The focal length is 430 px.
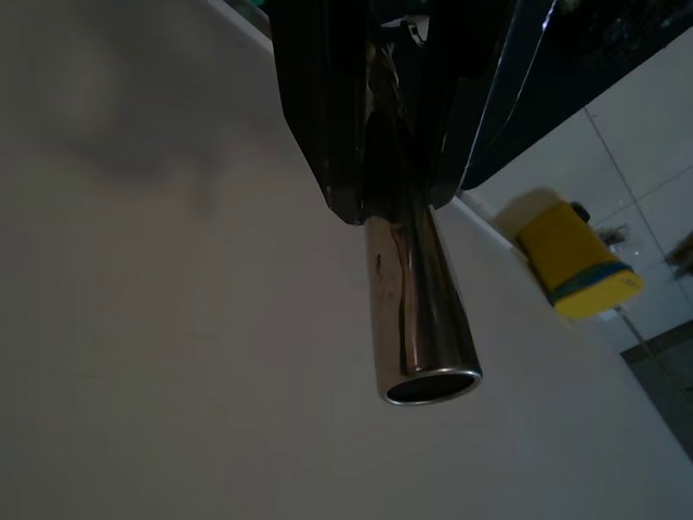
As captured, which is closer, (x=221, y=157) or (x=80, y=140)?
(x=80, y=140)

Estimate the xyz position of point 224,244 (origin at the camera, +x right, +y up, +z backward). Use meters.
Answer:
(-0.102, 0.019, -0.353)

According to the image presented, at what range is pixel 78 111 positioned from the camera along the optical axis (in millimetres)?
318

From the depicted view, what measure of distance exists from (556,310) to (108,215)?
118.6cm

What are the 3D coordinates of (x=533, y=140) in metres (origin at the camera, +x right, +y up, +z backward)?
(0.450, 0.309, -1.043)

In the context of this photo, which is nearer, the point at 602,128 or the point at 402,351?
the point at 402,351

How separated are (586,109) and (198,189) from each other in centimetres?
99.2

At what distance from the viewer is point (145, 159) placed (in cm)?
34.1

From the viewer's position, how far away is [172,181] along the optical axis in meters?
0.349

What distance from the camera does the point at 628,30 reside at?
755 mm

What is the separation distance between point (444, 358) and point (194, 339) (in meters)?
0.240

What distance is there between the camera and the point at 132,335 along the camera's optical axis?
250 mm

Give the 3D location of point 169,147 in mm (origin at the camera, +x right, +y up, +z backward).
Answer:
(-155, 103, -369)

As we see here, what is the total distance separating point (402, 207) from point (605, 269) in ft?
4.012

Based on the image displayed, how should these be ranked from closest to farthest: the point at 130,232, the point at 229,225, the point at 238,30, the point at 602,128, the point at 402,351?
the point at 402,351
the point at 130,232
the point at 229,225
the point at 238,30
the point at 602,128

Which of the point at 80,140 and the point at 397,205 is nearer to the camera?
the point at 397,205

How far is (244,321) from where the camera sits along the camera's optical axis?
0.322 m

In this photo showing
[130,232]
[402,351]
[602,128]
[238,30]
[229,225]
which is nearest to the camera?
[402,351]

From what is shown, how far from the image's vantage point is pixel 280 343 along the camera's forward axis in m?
0.336

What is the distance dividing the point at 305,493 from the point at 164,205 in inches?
9.09

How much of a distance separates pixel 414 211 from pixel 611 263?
48.23 inches

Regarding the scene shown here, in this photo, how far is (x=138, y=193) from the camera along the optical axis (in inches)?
12.45

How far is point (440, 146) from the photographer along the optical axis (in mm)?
80
